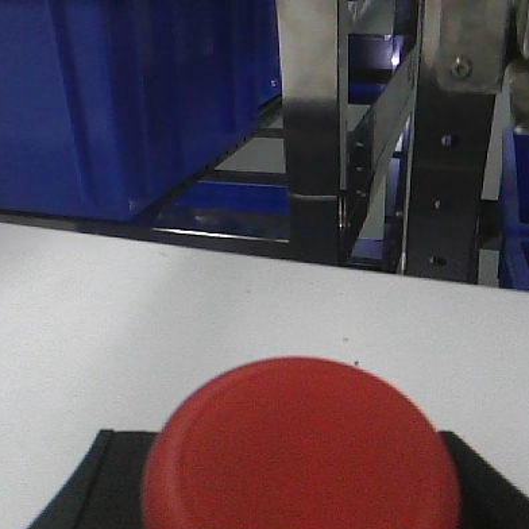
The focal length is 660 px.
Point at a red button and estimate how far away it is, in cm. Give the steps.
Location: (301, 491)
Edges: (143, 499), (458, 499)
Size in the image = 458 − 143 = 315 px
Physical size ≈ 3.8 cm
Depth = focal length × physical size / size in the image = 660 × 3.8 / 315 = 8.0 cm
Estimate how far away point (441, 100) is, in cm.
42.9
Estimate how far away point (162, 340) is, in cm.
31.3
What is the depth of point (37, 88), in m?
0.461
